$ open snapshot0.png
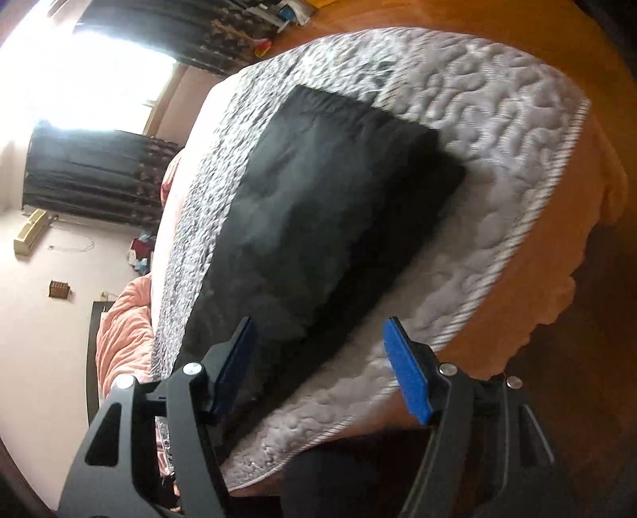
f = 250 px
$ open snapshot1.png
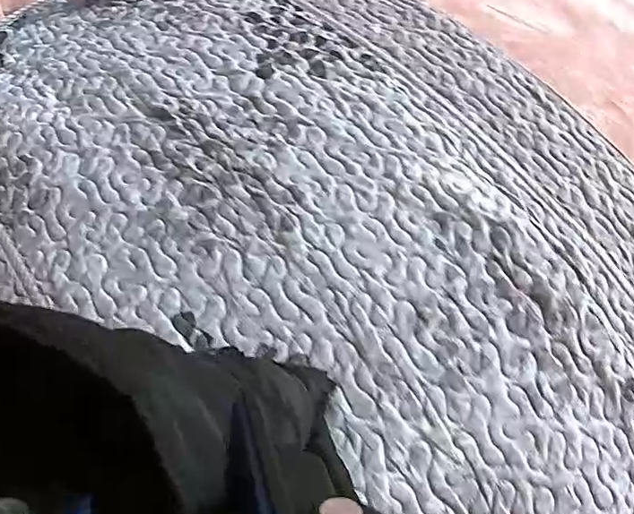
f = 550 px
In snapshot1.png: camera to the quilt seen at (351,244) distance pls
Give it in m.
about 0.511m

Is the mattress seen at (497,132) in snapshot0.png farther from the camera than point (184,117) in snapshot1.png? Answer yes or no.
no

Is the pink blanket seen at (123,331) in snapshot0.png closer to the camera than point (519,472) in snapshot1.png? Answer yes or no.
no

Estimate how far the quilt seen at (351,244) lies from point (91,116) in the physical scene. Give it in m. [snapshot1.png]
about 0.328m

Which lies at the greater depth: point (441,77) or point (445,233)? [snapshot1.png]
point (441,77)

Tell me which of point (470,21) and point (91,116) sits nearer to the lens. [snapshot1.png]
point (91,116)

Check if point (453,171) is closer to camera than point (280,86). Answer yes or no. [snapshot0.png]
yes

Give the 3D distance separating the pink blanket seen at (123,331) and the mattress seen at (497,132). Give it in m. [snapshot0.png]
about 1.760m

